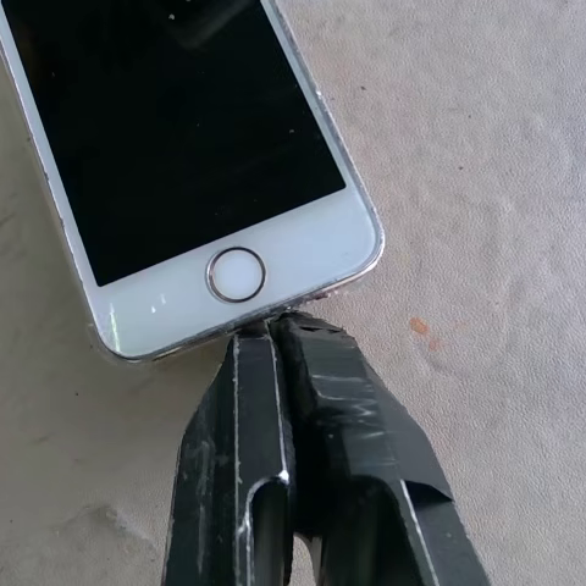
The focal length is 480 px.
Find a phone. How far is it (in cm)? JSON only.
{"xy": [211, 202], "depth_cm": 9.5}
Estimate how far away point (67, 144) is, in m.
0.097
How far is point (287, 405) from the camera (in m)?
0.068
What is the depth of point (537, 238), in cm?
10.5
